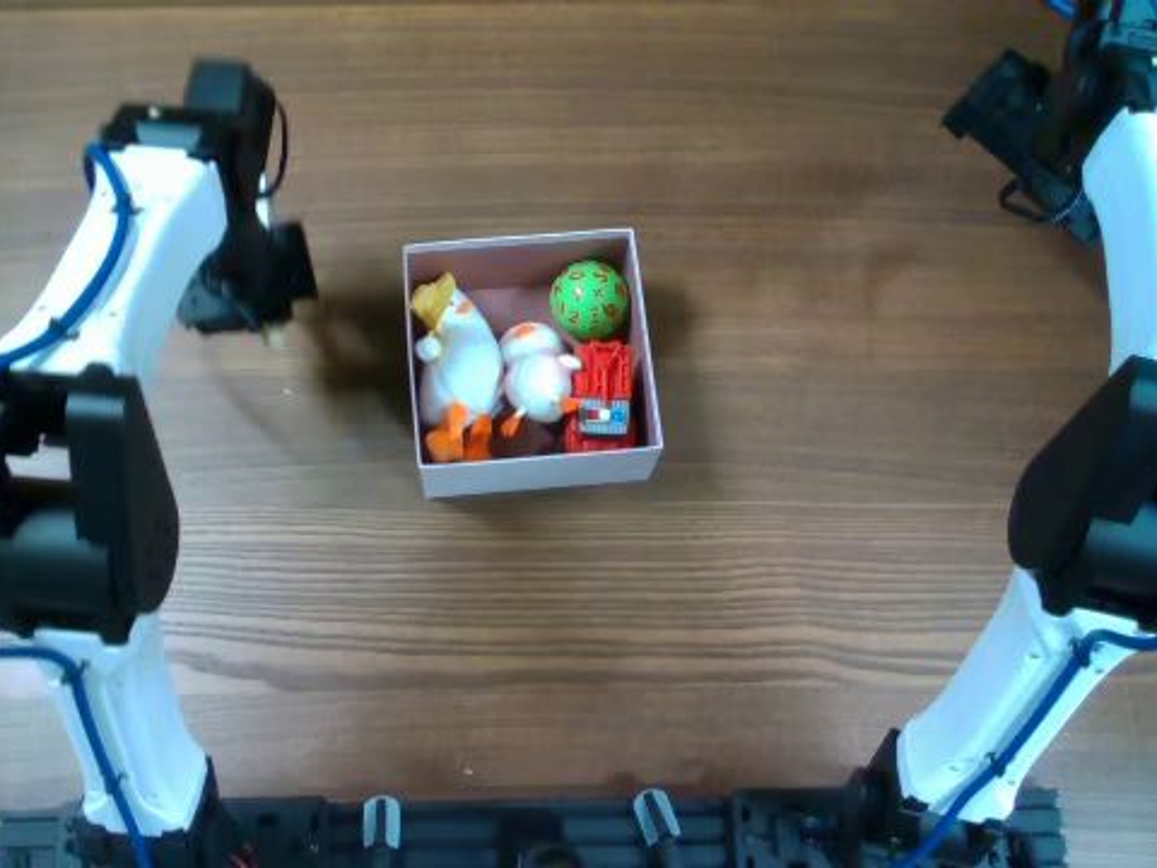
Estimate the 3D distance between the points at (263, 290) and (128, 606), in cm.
32.7
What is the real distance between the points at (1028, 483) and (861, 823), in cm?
27.3
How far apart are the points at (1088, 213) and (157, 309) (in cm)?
63.4
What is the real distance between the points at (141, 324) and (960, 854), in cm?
58.2
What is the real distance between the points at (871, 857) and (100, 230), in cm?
62.2
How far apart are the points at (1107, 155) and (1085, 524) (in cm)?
21.6
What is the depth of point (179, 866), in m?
0.68
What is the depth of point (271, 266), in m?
0.78
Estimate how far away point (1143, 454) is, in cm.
48.9
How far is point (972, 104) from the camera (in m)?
0.80
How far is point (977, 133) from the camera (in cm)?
78.4
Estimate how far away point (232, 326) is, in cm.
80.9
